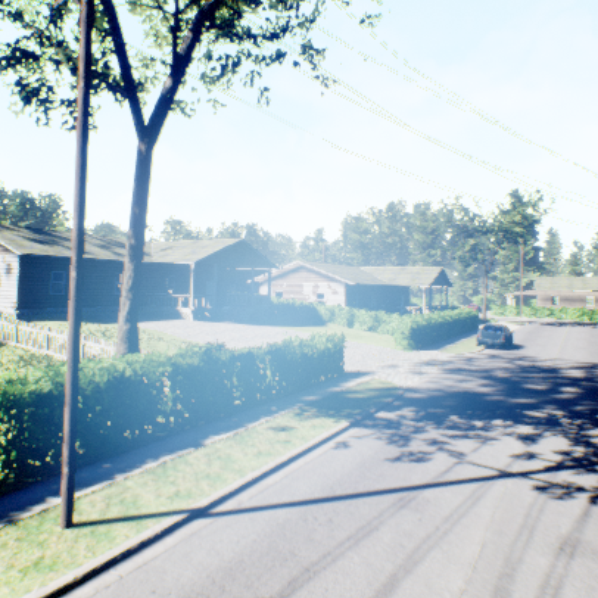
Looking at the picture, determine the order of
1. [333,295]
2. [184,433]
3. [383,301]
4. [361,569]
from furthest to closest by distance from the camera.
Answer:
[383,301], [333,295], [184,433], [361,569]

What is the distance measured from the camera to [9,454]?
9125 mm

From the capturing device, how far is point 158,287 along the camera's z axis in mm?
38309

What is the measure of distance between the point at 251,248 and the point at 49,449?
102 feet

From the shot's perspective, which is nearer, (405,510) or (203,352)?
(405,510)

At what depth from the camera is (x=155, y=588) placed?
651cm

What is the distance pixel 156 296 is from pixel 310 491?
29.7 m

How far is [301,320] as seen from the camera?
43453 mm

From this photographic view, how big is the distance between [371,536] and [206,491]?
321cm

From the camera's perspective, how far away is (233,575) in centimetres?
684

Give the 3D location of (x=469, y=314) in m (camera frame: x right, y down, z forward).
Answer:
(16.32, 1.36, 45.75)

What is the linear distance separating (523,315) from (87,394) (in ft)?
243

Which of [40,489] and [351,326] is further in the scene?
[351,326]

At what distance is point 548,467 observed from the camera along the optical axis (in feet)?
36.9

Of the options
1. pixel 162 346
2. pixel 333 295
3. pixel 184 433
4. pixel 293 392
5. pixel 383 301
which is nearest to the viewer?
pixel 184 433

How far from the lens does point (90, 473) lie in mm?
9908

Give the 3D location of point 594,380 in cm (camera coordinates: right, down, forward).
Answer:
(1360, 370, 2226)

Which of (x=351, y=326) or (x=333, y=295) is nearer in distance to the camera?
(x=351, y=326)

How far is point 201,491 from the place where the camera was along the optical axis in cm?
922

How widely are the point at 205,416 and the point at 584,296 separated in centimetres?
7995

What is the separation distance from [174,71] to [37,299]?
21.4m

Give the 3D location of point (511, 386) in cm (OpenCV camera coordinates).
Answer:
(899, 364, 2038)

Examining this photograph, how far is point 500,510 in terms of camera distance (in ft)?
29.7
